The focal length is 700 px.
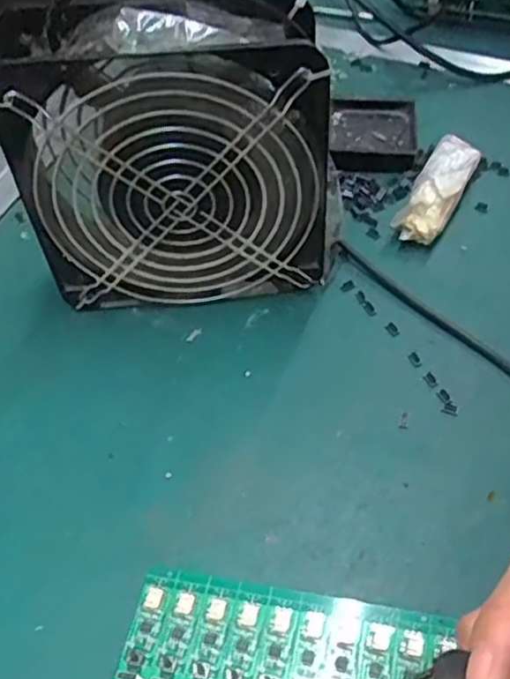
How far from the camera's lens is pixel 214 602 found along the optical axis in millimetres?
297

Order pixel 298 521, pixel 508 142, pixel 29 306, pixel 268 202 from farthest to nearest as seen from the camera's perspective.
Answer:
pixel 508 142 → pixel 29 306 → pixel 268 202 → pixel 298 521

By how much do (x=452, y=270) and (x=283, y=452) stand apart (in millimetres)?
161

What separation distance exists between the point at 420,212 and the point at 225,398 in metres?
0.172

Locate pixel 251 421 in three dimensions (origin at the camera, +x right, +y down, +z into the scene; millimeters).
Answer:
(-2, 43, 362)

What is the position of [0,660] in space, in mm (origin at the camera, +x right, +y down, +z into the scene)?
(-106, 134, 290)

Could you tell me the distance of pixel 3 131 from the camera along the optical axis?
1.081 ft

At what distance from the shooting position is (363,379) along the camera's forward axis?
37.6cm

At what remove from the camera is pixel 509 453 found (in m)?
0.338

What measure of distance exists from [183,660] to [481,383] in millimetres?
203

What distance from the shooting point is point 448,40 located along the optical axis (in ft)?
1.899

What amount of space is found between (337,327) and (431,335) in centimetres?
5.3

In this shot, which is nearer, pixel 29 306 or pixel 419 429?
pixel 419 429

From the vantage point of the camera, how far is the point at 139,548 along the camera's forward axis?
0.317 metres

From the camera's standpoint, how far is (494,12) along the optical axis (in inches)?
22.48

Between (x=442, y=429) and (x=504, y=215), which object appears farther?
(x=504, y=215)

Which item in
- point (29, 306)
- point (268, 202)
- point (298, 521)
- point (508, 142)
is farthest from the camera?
point (508, 142)

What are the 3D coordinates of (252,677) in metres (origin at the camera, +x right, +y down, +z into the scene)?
(-0.001, 0.139, 0.278)

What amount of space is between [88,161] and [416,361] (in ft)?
0.643

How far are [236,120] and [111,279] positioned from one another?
119 mm

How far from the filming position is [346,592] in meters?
0.299

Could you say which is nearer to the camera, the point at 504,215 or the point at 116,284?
the point at 116,284

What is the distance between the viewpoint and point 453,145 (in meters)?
0.461
